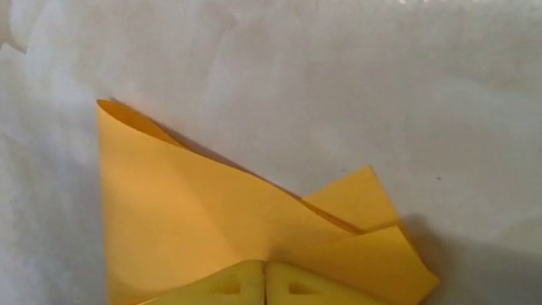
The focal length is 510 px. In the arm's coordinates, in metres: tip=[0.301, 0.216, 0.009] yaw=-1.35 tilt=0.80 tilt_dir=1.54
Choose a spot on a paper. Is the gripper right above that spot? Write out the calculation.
Paper: pixel (187, 216)
Going straight down, the gripper lands at: (272, 282)
Gap right in the picture: about -0.022 m
Gap up in the picture: about 0.006 m
Picture right, in the arm's axes = (cos(yaw), sin(yaw)) = (cos(-1.35), sin(-1.35)) = (0.219, -0.976)
Picture up, in the arm's axes = (-sin(yaw), cos(yaw)) = (0.976, 0.219)
Move = gap right * picture right + gap up * picture up = -0.022 * (0.219, -0.976) + 0.006 * (0.976, 0.219) = (0.001, 0.023) m
Target = tip + move = (0.301, 0.216) + (0.001, 0.023) = (0.302, 0.239) m
Distance to move = sqrt(0.001^2 + 0.023^2) = 0.023 m
Lined up (within 0.02 m)? 0.023 >= 0.02, so no
